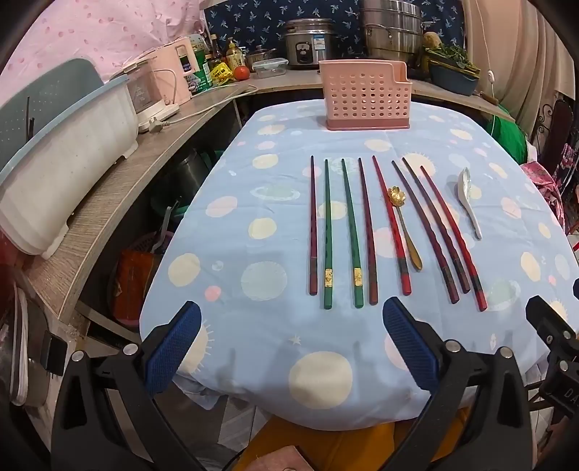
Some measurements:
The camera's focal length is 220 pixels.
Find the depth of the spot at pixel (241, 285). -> 22.4 cm
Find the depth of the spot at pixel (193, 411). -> 50.3 cm
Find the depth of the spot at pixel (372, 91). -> 34.2 cm
